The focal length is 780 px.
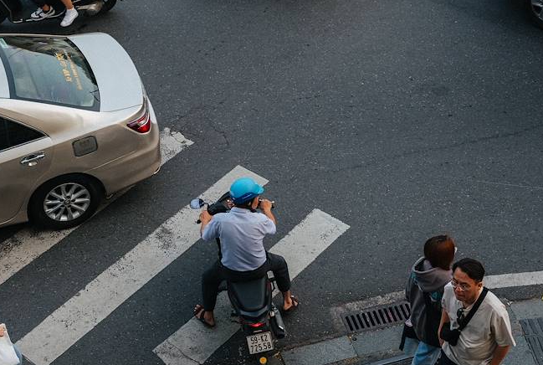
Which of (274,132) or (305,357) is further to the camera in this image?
(274,132)

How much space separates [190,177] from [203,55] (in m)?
2.50

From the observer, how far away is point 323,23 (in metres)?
11.0

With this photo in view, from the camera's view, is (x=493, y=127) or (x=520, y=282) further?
(x=493, y=127)

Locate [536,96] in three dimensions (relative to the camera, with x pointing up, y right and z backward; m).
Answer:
(1.06, 3.27, -9.63)

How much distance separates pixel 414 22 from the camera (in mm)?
10957

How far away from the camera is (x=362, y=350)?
678 cm

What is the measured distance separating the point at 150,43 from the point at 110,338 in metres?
5.03

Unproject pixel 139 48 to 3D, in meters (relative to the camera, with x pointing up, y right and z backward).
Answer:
(1.82, -1.80, -10.59)

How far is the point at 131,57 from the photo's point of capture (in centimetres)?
1044

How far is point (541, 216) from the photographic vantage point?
802cm

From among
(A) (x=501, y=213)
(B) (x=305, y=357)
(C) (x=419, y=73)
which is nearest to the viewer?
(B) (x=305, y=357)

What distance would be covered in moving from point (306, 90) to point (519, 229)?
10.6ft

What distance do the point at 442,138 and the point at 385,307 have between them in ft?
8.66

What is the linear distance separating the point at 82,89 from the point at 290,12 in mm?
4325

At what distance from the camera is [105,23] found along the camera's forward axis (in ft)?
36.7

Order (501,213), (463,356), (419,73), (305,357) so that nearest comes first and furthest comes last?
(463,356) → (305,357) → (501,213) → (419,73)

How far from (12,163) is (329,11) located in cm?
566

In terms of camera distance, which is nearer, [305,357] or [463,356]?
[463,356]

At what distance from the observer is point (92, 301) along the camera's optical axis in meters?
7.21

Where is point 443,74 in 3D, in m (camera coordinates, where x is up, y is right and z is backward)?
(1.39, 2.20, -10.01)

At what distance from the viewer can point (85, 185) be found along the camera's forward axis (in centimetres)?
774

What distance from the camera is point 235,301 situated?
6357mm
